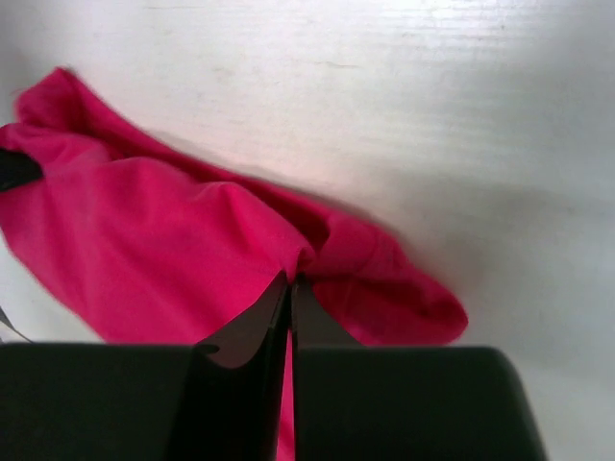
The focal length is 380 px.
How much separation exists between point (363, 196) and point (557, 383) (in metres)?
0.105

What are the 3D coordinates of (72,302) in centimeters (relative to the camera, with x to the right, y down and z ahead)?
(-14.4, 4.0, 22.8)

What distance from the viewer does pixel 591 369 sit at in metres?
0.135

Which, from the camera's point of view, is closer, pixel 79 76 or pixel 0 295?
pixel 79 76

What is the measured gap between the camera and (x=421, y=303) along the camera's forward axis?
146 millimetres

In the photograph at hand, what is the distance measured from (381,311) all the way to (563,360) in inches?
2.73

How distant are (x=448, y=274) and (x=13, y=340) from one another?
2.411 feet

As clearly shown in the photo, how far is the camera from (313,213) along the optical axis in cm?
15.6

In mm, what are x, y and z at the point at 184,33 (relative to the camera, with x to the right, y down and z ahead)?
(-51, -84, 154)

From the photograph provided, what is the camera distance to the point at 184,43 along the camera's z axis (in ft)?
0.514

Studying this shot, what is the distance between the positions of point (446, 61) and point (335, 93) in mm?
39

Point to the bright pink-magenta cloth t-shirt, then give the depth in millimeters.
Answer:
[135, 240], 191 millimeters

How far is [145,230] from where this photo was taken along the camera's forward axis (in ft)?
0.608

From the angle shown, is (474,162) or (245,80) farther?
(245,80)

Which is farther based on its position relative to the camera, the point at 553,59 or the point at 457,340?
the point at 457,340

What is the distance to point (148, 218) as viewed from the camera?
0.599 feet

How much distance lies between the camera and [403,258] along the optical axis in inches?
5.81

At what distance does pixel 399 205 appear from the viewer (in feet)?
0.467
